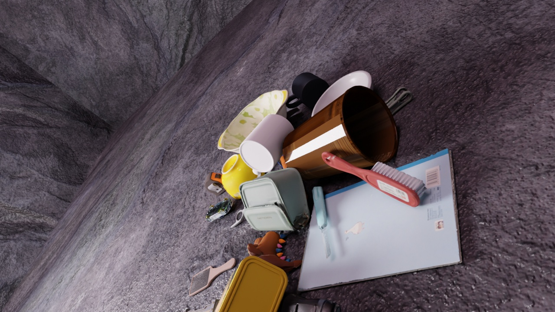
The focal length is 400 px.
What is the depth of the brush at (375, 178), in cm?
58.2
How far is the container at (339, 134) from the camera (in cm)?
69.2
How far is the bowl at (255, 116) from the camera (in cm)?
94.2
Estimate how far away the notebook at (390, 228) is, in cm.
58.6
